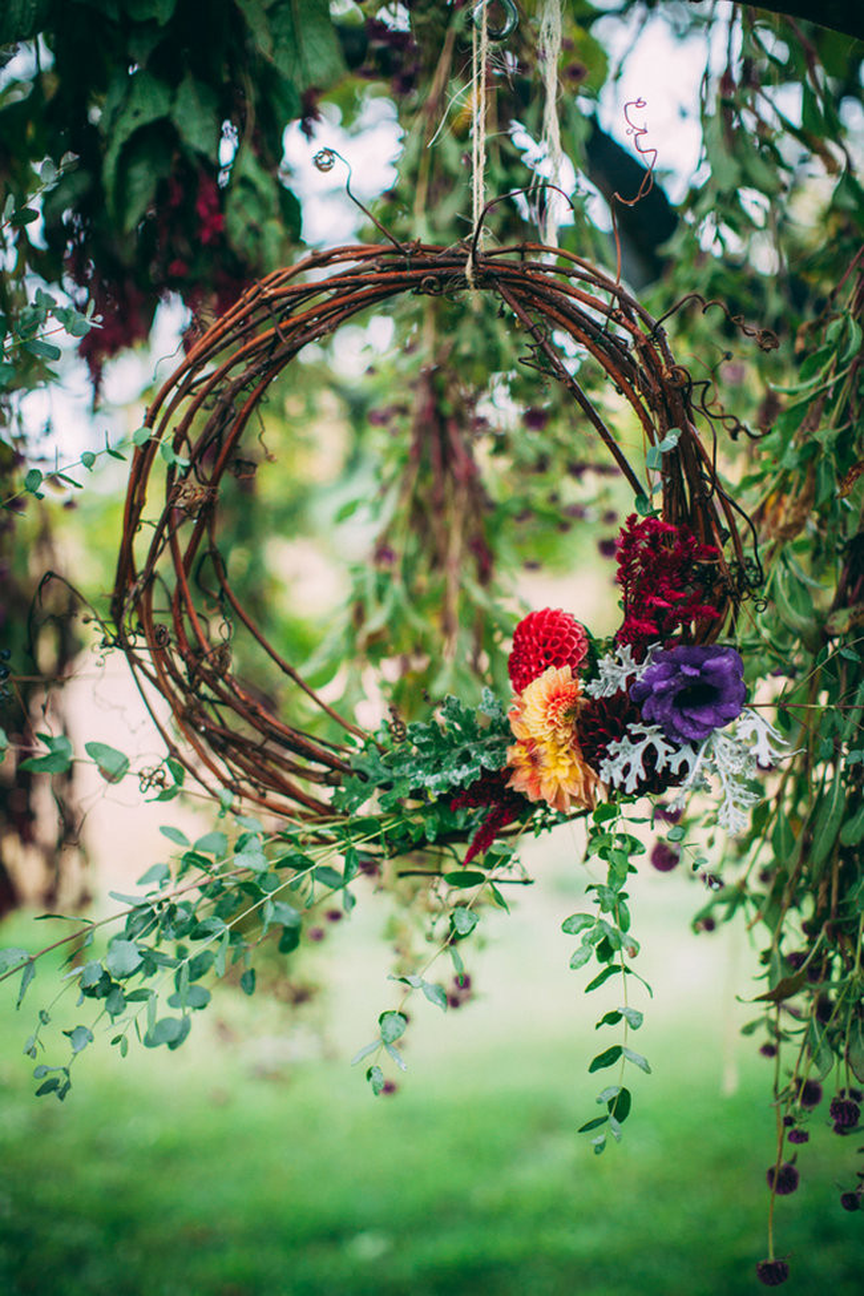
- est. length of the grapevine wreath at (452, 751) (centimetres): 55.1
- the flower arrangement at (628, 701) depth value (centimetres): 66.0
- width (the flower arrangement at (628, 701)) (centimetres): 22.4
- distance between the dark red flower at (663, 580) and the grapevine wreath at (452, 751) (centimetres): 17.1
